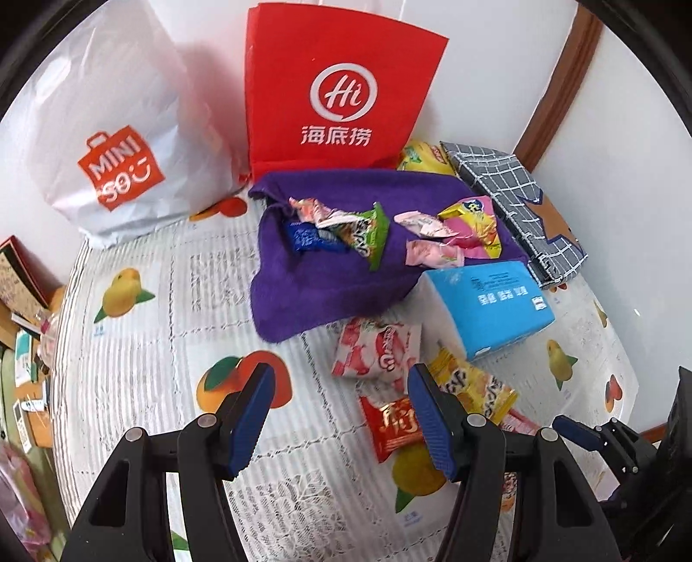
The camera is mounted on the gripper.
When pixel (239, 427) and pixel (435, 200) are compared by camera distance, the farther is pixel (435, 200).
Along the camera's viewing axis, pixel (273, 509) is 147 mm out.
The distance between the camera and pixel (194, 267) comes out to 256 mm.
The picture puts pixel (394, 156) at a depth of 355 mm.
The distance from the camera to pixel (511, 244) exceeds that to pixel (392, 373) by 116 mm.
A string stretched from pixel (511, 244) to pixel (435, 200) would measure 143 mm.
